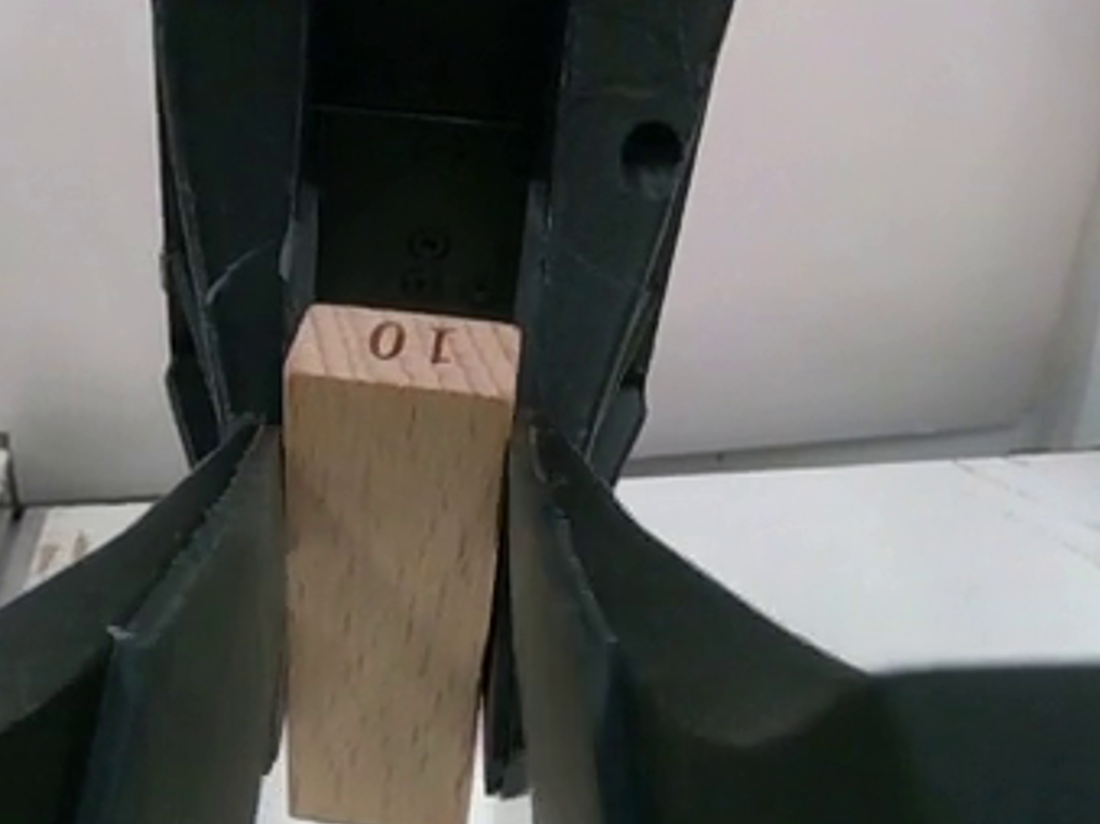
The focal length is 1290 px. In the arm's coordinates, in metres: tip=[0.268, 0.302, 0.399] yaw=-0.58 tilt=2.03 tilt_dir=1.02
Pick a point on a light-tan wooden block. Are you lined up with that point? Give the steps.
Light-tan wooden block: pixel (397, 397)
Where the gripper would land if it went straight down: (400, 444)
Gap right in the picture ≈ 0.000 m
Gap up in the picture ≈ -0.009 m (measured parallel to the ground, though from here the point appears above the landing spot)
Picture right, in the arm's axes = (cos(yaw), sin(yaw)) = (cos(-0.58), sin(-0.58)) = (0.836, -0.548)
Picture up, in the arm's axes = (-sin(yaw), cos(yaw)) = (0.548, 0.836)
Move = gap right · picture right + gap up · picture up = 0.000 · (0.836, -0.548) + (-0.009) · (0.548, 0.836) = (-0.005, -0.008) m
Goal = tip + move = (0.268, 0.302) + (-0.005, -0.008) = (0.263, 0.294) m
Length of the move = √((-0.005)² + (-0.008)²) = 0.009 m
Lined up (within 0.02 m)? 0.009 < 0.02, so yes
